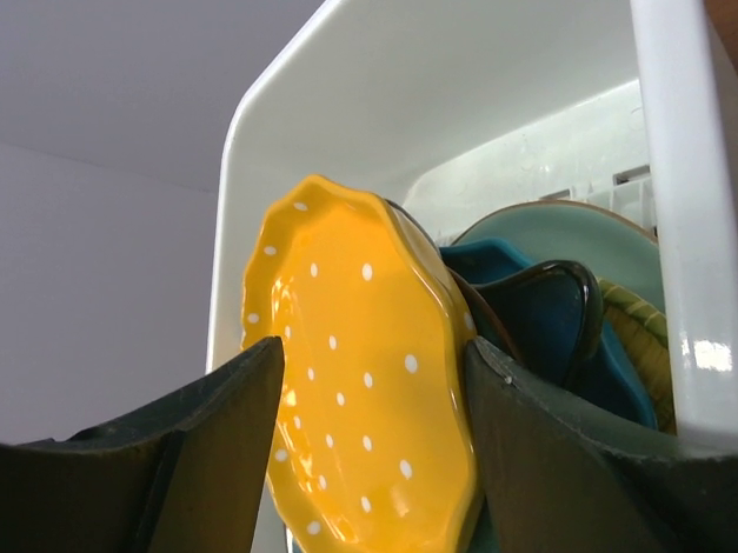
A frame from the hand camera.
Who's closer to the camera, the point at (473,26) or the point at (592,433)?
the point at (592,433)

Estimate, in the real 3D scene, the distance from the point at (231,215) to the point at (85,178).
approximately 392 mm

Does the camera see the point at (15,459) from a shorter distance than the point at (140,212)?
yes

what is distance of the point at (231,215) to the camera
approximately 310 mm

